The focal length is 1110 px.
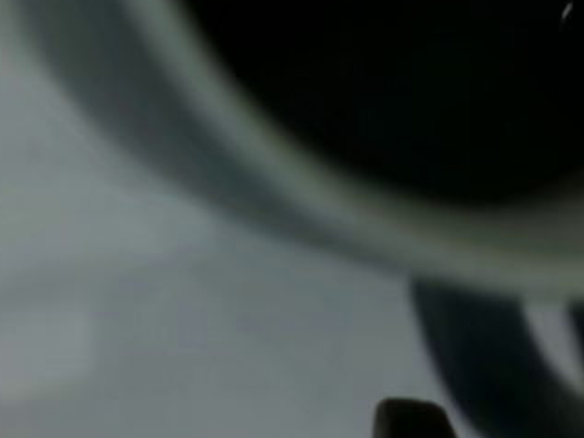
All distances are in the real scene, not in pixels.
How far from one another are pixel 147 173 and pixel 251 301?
0.096ft

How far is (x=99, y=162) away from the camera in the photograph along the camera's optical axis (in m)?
0.182

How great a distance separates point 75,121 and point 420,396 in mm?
80

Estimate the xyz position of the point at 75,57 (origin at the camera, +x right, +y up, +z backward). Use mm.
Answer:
(-35, 26, -178)

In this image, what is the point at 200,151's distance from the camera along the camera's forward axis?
7.31 inches

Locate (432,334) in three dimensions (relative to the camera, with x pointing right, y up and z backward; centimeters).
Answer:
(2.5, -2.1, -20.5)

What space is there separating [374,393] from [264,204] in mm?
41

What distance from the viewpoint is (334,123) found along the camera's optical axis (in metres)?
0.187

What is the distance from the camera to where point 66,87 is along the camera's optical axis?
7.02 inches

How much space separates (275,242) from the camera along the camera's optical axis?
0.193m

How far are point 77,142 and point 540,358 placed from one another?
0.095 meters

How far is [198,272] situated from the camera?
7.49 inches

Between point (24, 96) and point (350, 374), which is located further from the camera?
point (350, 374)

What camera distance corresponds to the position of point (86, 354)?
7.37 inches

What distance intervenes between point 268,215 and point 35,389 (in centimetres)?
4.9

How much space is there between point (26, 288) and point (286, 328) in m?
0.046

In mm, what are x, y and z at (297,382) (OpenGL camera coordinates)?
(1, -29, -199)

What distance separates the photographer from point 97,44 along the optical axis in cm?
17.8

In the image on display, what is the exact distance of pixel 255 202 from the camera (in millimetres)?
191
